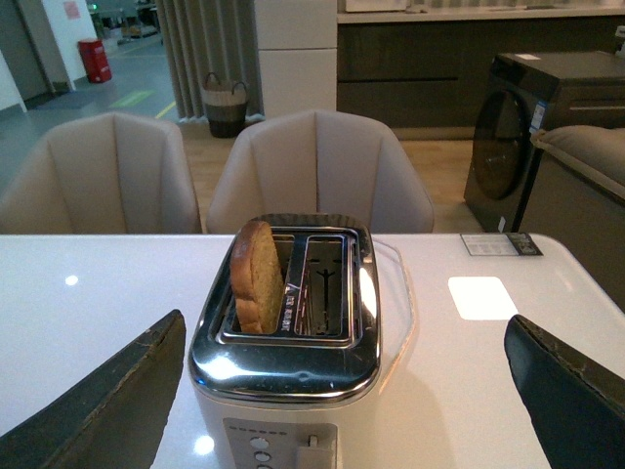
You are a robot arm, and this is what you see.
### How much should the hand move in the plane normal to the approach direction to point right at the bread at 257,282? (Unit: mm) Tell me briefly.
Move the gripper 56 mm left and 131 mm down.

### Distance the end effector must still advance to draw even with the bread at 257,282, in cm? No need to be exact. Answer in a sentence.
Along the gripper's pointing direction, the bread at 257,282 lies ahead of the fingertips by 20 cm.

